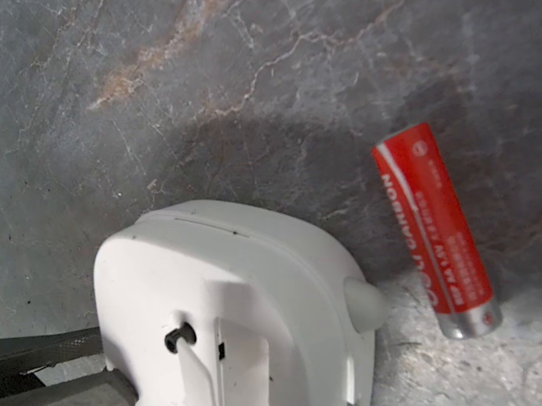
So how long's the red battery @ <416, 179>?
4.7 centimeters.
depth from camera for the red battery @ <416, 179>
9.5 centimeters.
